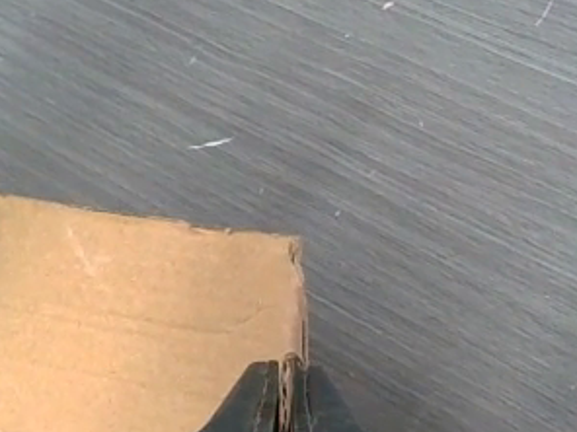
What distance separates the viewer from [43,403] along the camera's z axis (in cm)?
18.1

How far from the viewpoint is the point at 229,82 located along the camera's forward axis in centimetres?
43.2

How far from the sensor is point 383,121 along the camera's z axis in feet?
1.32

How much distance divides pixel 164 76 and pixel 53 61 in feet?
0.24

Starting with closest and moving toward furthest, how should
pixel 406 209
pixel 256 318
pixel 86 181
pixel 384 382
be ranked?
1. pixel 256 318
2. pixel 384 382
3. pixel 406 209
4. pixel 86 181

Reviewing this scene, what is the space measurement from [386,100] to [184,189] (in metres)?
0.12

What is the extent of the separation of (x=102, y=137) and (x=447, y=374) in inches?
9.12

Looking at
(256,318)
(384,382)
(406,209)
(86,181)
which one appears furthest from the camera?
(86,181)

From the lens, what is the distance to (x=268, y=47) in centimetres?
43.6

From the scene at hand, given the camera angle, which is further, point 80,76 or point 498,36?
point 80,76

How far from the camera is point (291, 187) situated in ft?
1.31

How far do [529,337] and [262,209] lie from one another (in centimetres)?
14.7

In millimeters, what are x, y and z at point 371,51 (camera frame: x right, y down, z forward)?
(45, -88, 420)

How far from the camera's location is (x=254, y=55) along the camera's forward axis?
43.5cm

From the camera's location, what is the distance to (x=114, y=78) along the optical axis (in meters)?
0.45

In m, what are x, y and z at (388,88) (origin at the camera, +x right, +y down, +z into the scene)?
(0.053, -0.066, 0.409)

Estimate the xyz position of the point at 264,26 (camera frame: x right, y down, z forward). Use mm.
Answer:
(-14, -106, 442)

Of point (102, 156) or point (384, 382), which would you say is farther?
point (102, 156)

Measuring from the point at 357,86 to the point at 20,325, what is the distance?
26.8 cm

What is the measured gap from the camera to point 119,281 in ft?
0.58

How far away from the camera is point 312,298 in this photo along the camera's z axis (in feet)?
1.23

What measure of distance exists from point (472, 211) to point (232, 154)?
0.13 m
